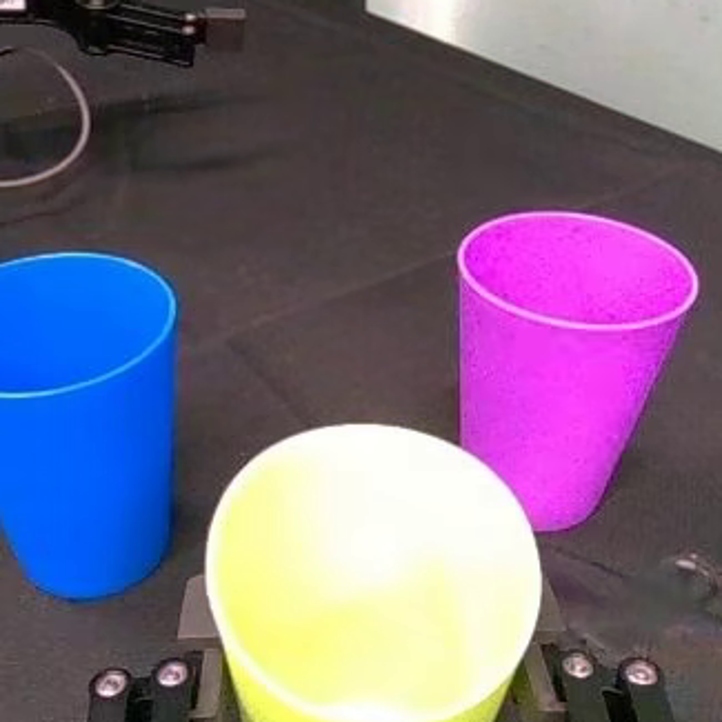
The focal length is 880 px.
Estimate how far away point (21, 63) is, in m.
0.625
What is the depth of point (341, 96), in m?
0.580
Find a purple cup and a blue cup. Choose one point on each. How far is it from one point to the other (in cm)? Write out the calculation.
Purple cup: at (576, 298), depth ≈ 27.4 cm
Blue cup: at (43, 354), depth ≈ 24.9 cm
Gap across the image ≈ 16.0 cm
Depth gap = 27.4 − 24.9 = 2.5 cm
Distance = √(gap across the image² + depth gap²) = √(16.0² + 2.5²) = 16.2 cm
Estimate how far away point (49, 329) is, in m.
0.247
